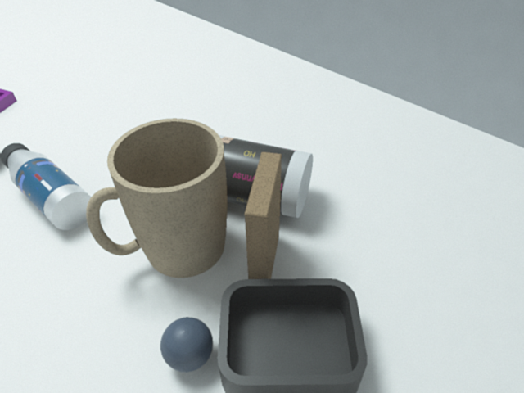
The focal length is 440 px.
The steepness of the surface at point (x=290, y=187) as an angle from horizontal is 53 deg.
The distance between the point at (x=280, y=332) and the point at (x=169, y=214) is 13 centimetres.
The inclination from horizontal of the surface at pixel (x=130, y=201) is 89 deg.
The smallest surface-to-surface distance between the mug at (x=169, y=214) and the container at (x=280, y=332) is 4 centimetres.
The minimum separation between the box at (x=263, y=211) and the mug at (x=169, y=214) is 3 centimetres.
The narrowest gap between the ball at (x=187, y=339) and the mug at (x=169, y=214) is 5 centimetres.
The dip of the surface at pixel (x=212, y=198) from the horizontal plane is 89 deg.
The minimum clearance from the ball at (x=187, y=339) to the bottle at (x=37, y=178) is 17 centimetres.
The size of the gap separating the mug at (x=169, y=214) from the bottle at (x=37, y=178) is 6 centimetres.
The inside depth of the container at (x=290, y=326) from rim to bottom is 3 centimetres.
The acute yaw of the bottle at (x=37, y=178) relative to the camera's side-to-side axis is 43 deg.
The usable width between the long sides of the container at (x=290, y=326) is 7 centimetres.
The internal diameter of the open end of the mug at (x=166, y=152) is 8 centimetres.
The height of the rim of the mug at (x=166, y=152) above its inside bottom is 11 centimetres.
